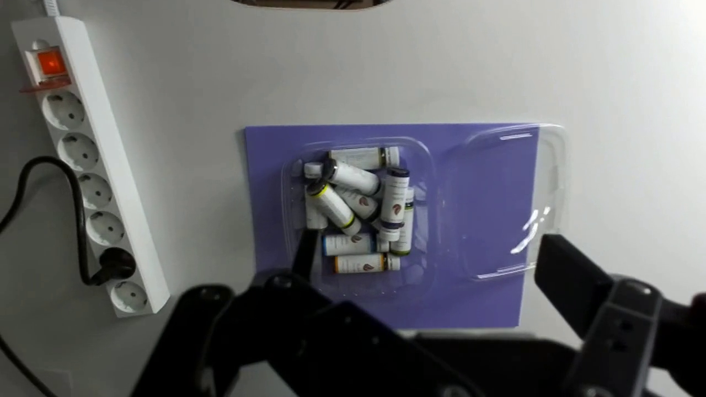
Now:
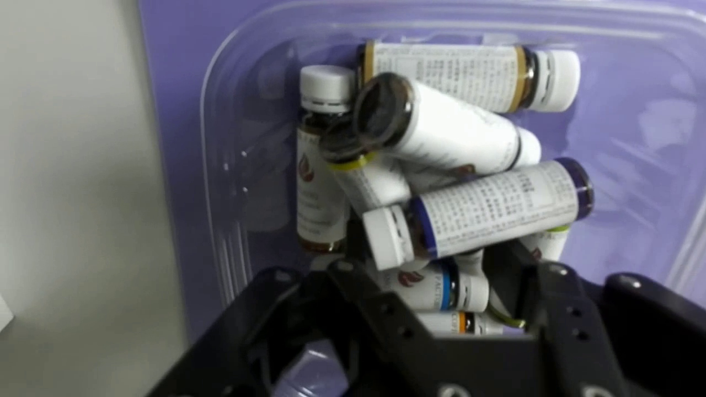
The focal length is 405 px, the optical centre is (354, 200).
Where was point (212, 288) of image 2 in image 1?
[271, 266]
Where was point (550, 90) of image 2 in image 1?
[390, 160]
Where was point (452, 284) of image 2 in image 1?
[375, 240]
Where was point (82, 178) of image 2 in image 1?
[216, 219]
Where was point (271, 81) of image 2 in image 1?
[295, 169]
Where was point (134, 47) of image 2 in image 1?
[243, 163]
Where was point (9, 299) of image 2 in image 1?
[169, 289]
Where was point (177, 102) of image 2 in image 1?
[258, 181]
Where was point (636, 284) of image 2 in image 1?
on the gripper
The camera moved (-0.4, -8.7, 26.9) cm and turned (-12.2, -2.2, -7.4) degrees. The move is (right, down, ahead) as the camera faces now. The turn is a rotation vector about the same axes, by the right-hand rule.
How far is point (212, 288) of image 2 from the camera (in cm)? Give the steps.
In image 1: (271, 266)
Lens distortion: small
With the camera's turn undone = (271, 266) rotated by (12.2, 2.2, 7.4) degrees = (286, 169)
Shift in y = 169 - 288 = -119 px
Pixels from centre = 169 - 200 = -31 px
Depth = (focal length * move down - pixels from centre * move ahead) / shift = (405 * (-8.7) - (-31) * 26.9) / (-119) = (-3523.5 - (-833.9)) / (-119) = -2689.6 / (-119) = 22.6 cm
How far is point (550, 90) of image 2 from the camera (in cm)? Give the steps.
In image 1: (390, 160)
Lens distortion: small
With the camera's turn undone = (390, 160) rotated by (12.2, 2.2, 7.4) degrees = (419, 76)
Shift in x = 419 - 550 = -131 px
Pixels from centre = 419 - 354 = 65 px
Depth = (focal length * move right - pixels from centre * move ahead) / shift = (405 * (-0.4) - 65 * 26.9) / (-131) = (-162 - 1748.5) / (-131) = -1910.5 / (-131) = 14.6 cm
